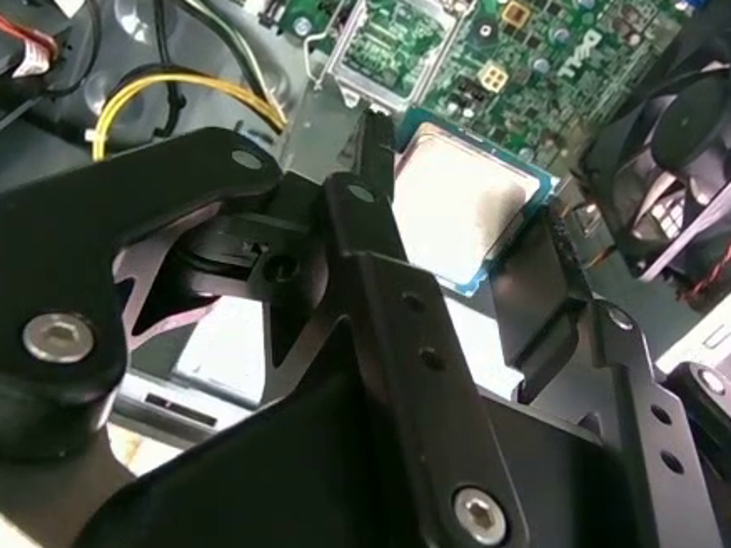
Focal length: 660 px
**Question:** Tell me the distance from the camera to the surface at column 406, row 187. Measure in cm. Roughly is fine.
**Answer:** 14 centimeters.

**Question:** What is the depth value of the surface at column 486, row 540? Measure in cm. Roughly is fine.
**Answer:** 6 centimeters.

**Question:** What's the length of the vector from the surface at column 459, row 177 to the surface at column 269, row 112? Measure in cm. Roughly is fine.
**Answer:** 20 centimeters.

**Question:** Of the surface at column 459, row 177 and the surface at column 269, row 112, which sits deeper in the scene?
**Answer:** The surface at column 269, row 112.

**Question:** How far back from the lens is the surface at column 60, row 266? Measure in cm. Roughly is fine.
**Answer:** 7 centimeters.

